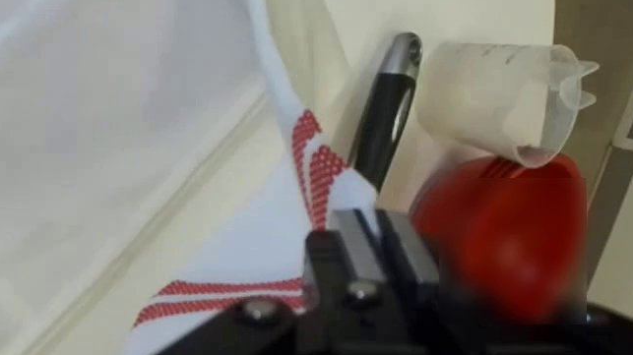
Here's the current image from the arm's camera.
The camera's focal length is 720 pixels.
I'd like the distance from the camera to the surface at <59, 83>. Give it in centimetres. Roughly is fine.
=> 33 centimetres
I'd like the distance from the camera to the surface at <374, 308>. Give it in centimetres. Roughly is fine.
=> 13 centimetres
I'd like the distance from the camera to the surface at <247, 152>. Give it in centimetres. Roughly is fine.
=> 43 centimetres
